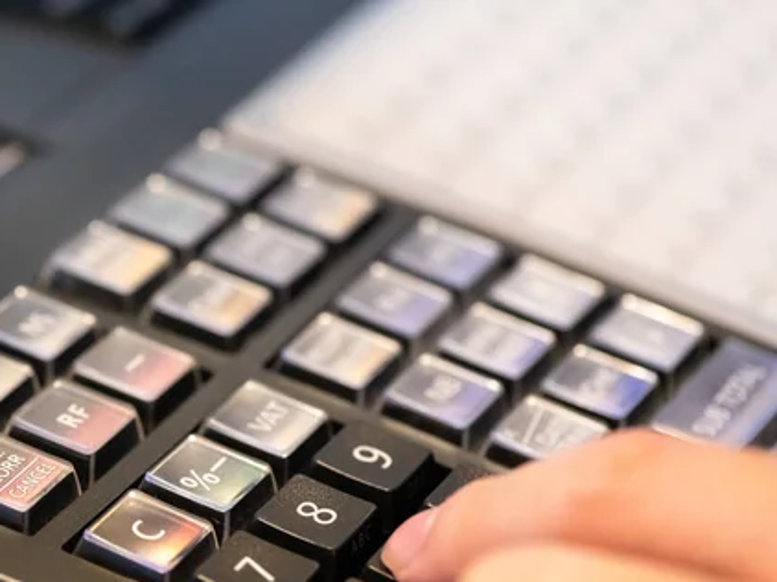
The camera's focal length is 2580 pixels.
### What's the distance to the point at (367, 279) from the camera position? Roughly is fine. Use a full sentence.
The point at (367, 279) lies at roughly 16 inches from the camera.

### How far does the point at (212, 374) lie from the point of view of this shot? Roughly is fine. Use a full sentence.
The z-distance from the camera to the point at (212, 374) is 15 inches.

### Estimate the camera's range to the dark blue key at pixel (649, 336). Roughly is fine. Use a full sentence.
Looking through the camera, the dark blue key at pixel (649, 336) is about 15 inches away.

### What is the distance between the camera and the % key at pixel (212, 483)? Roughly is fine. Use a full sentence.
Relative to the camera, the % key at pixel (212, 483) sits at a depth of 14 inches.

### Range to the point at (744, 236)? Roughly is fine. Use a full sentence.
Seen from the camera, the point at (744, 236) lies at a depth of 16 inches.

